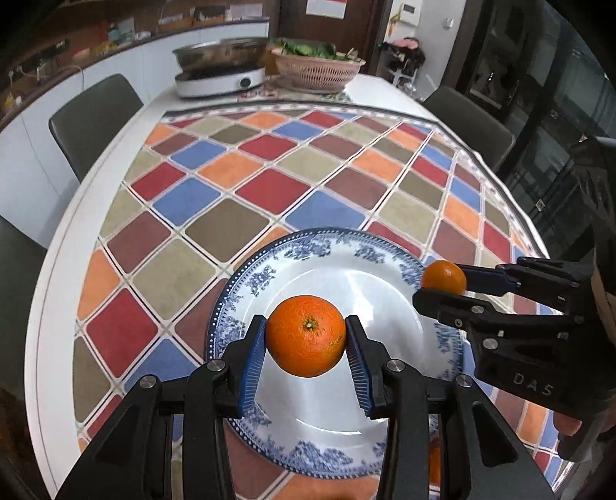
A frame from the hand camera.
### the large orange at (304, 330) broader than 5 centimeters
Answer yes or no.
No

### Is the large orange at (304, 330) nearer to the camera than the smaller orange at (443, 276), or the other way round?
large orange

